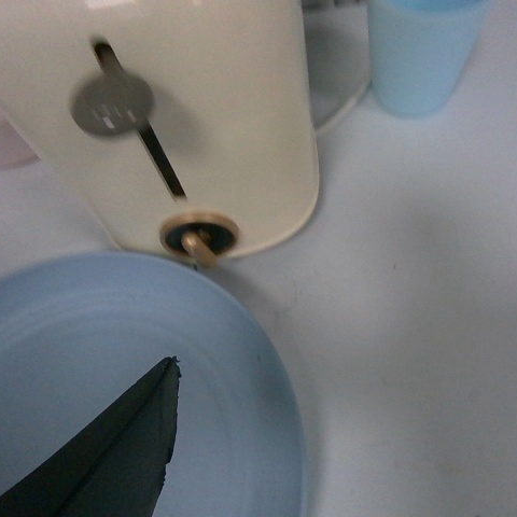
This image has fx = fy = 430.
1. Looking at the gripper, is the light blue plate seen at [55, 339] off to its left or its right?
left
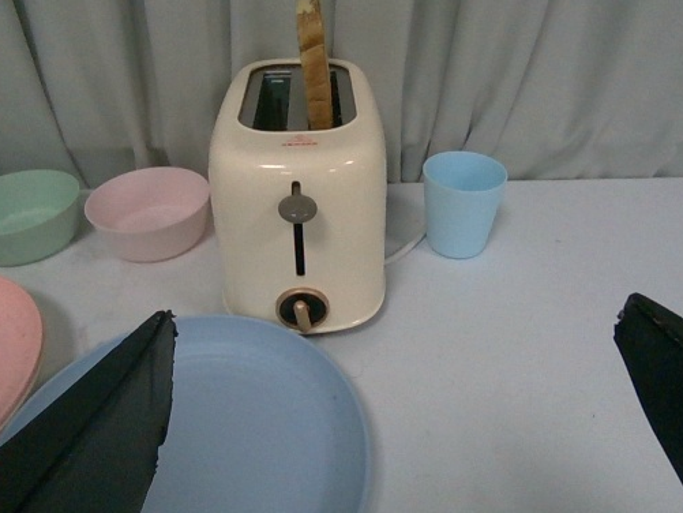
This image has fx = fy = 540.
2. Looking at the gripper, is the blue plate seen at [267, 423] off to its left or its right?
left
